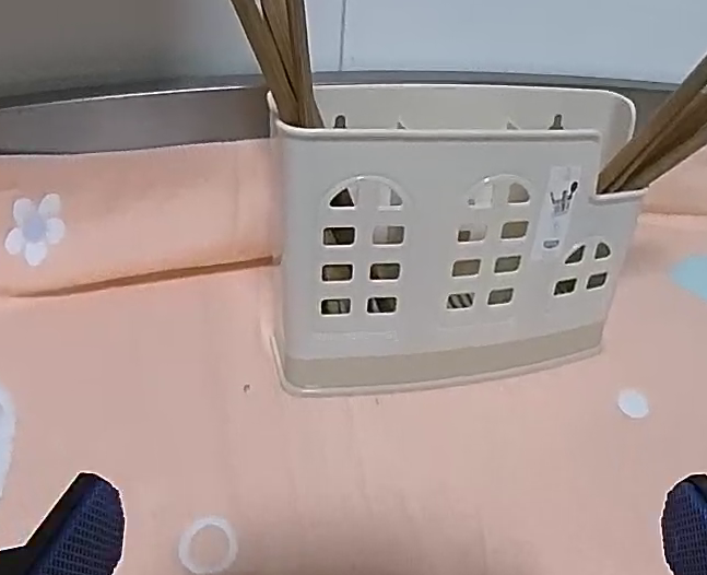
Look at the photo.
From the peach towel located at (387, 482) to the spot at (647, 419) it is 150 mm.
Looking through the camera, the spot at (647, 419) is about 336 mm away.
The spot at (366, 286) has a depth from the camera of 316 mm.
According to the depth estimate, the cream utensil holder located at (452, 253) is 313 mm from the camera.
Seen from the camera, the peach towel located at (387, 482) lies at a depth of 298 mm.
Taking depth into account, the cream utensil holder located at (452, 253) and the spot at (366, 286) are 43 mm apart.
